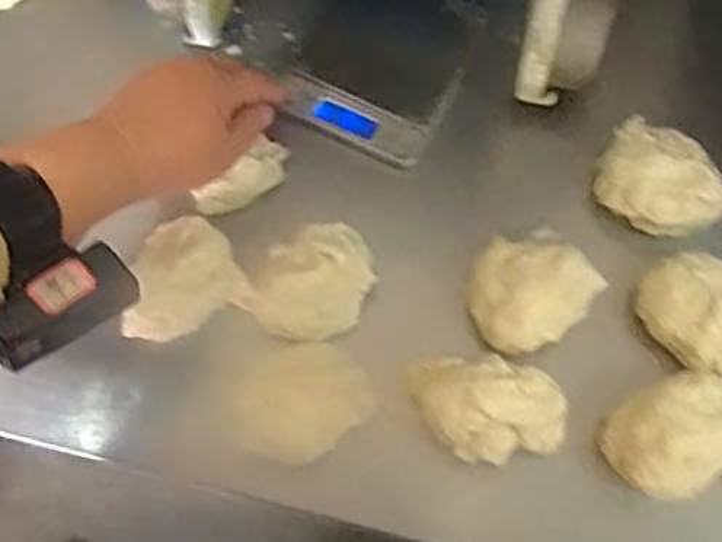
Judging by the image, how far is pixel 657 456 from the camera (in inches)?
17.56

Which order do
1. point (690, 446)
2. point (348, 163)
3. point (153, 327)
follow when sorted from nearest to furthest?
1. point (690, 446)
2. point (153, 327)
3. point (348, 163)

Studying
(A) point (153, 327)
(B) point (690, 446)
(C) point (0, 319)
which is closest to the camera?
(C) point (0, 319)

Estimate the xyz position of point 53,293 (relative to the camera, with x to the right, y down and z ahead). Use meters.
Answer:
(-0.147, 0.011, 0.398)

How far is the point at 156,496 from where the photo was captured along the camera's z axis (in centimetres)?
113.3

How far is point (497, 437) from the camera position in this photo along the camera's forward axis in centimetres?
45.8

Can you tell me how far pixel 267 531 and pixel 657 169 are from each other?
0.834m

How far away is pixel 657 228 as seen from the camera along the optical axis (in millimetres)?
512

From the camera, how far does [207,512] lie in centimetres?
114.5

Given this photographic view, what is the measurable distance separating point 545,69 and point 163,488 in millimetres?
840

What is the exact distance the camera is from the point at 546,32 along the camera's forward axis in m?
0.489

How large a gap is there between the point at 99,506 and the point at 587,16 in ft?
3.023

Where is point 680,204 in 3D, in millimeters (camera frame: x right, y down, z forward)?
(189, -39, 498)

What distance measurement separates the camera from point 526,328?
1.581 ft

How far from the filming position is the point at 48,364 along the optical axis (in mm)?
945

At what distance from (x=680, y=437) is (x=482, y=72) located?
27.8cm

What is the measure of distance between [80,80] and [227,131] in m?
0.220

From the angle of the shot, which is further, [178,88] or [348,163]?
[348,163]

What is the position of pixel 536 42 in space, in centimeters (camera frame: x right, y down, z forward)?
(10.4, -13.4, 49.7)

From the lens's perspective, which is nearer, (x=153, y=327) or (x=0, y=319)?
(x=0, y=319)

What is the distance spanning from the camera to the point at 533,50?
501 mm

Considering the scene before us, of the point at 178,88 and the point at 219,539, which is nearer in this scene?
the point at 178,88

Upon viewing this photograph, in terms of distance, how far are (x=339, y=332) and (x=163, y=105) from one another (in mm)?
165
